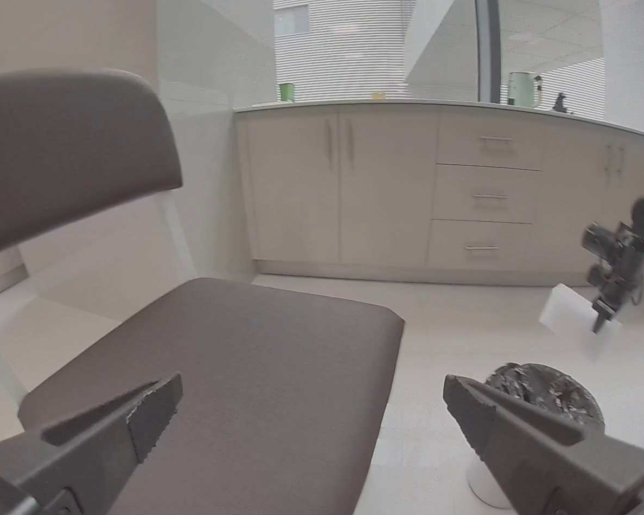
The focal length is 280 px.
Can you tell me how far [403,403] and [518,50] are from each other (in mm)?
1726

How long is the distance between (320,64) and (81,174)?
1495 mm

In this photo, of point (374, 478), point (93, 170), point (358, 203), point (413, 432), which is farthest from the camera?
point (358, 203)

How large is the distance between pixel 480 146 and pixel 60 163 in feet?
3.85

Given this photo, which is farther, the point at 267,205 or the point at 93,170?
the point at 267,205

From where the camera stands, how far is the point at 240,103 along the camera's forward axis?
1.02 meters

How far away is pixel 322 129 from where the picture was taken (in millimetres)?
997

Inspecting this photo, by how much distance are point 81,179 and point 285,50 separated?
5.022 ft

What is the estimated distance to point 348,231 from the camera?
116.5cm

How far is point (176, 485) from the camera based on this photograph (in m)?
0.16

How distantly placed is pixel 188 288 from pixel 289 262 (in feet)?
2.78

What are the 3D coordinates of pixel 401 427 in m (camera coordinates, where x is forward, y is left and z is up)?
(0.649, -0.206, -0.436)

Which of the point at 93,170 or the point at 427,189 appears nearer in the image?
the point at 93,170

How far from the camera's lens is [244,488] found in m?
0.17

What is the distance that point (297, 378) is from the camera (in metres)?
0.27

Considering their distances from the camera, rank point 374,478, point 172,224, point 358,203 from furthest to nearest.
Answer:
point 358,203 → point 374,478 → point 172,224

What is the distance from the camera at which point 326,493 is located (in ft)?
0.57

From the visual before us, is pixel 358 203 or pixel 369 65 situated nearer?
pixel 358 203

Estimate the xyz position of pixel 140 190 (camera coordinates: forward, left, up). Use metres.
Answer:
(0.352, 0.262, 0.095)

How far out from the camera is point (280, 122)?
3.296 ft

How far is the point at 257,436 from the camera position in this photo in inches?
8.35

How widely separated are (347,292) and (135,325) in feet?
3.20

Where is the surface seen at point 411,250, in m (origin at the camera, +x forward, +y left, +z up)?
(1.158, -0.377, 0.025)
